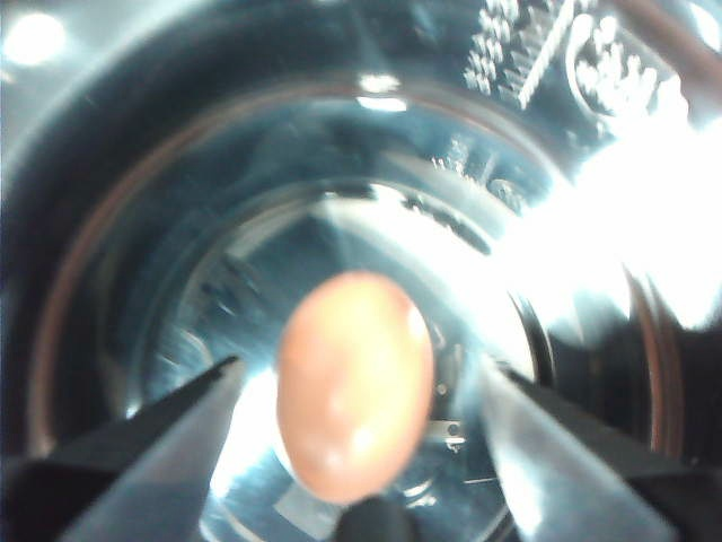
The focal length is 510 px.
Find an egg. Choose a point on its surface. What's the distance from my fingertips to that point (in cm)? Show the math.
Where the fingertips would meet: at (369, 367), depth ≈ 13.4 cm
Egg: at (354, 350), depth ≈ 11.8 cm
Ahead = object depth - fingertip depth = 11.8 - 13.4 = -1.6 cm
Right of the fingertips ≈ -0.3 cm
Down from the fingertips ≈ -0.7 cm
Distance = sqrt(ahead^2 + right^2 + down^2) = sqrt((-1.6)^2 + (-0.3)^2 + (-0.7)^2) = 1.8 cm
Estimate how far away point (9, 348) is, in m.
0.130
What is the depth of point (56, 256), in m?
0.135
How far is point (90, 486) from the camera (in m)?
0.063
